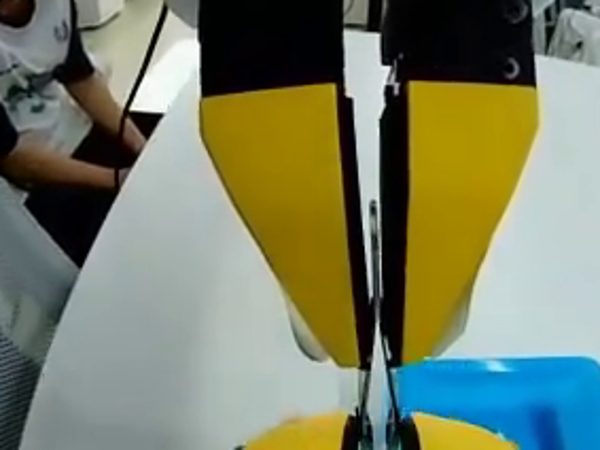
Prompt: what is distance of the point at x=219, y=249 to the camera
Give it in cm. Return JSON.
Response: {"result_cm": 34.4}

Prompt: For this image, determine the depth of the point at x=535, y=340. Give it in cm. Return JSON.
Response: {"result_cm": 27.4}

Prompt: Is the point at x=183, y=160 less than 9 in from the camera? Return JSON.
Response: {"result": false}

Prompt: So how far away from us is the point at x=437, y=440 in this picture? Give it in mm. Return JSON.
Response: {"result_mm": 88}

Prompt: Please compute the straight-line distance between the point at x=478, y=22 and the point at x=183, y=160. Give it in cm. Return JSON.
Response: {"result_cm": 39.1}

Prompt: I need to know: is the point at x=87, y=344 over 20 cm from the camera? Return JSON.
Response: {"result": true}

